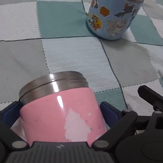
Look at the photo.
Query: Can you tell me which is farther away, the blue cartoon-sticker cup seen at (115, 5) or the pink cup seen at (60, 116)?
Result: the blue cartoon-sticker cup
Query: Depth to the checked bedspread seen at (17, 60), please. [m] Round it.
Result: approximately 0.19 m
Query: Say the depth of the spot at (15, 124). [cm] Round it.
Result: approximately 15 cm
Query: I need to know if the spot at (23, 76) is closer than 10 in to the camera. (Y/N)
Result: Y
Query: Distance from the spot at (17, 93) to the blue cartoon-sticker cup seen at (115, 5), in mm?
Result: approximately 187 mm
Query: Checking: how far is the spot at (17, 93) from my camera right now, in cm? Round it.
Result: approximately 17 cm
